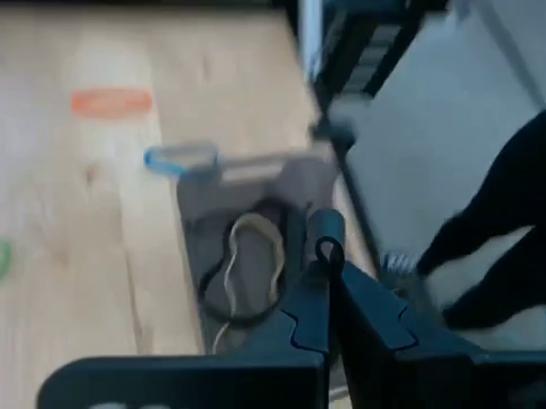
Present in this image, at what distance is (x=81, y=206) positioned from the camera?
1.137ft

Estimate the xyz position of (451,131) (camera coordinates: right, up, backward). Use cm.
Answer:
(79.4, 32.7, -160.1)

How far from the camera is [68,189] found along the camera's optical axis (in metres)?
0.351

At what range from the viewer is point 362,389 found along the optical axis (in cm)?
7.3

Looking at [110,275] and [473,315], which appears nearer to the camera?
[110,275]

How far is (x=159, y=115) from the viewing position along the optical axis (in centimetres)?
40.1

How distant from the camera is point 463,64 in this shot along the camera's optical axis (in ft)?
5.952

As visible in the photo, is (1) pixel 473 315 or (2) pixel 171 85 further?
(1) pixel 473 315

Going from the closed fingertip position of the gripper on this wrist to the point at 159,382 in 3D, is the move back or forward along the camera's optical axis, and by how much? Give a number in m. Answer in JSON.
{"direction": "back", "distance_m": 0.073}

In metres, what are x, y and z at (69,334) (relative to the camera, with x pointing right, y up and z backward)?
(-0.163, -0.105, -0.303)

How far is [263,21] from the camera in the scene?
490 millimetres

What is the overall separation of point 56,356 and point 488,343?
4.155 feet

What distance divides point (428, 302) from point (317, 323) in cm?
28.7

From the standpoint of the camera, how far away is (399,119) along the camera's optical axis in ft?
5.160

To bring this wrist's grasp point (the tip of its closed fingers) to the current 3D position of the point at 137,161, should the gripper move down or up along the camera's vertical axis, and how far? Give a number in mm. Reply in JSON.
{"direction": "up", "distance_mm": 63}

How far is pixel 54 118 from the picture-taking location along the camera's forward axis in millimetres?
377

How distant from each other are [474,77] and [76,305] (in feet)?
6.612

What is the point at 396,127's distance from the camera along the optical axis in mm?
1552

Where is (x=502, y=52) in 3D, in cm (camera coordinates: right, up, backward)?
(123.6, 81.9, -191.6)

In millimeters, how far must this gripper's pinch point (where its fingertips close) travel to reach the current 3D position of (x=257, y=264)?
249

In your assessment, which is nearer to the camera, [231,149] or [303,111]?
[231,149]

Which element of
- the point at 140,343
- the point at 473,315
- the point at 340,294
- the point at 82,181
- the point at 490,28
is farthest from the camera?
the point at 490,28

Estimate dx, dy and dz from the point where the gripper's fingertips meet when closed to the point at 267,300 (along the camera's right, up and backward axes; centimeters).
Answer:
(-2.0, -6.9, -23.2)

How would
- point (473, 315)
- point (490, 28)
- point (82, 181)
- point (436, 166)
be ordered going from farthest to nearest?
1. point (490, 28)
2. point (436, 166)
3. point (473, 315)
4. point (82, 181)

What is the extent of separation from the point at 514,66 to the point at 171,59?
6.900ft

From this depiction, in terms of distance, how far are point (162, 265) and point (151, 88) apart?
7.92 inches

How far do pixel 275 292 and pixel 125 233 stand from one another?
0.148m
